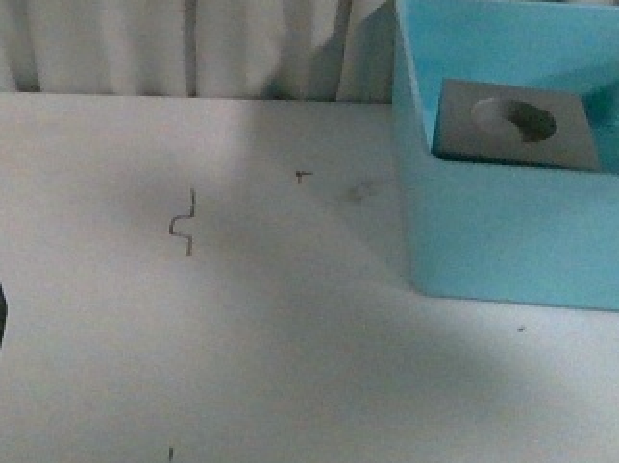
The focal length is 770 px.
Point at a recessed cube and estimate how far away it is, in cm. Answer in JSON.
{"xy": [510, 125], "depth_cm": 48.7}
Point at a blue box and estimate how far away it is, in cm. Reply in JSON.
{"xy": [502, 250], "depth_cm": 43.8}
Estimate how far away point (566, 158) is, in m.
0.449
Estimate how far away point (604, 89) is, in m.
0.620
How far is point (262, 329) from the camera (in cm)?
44.8
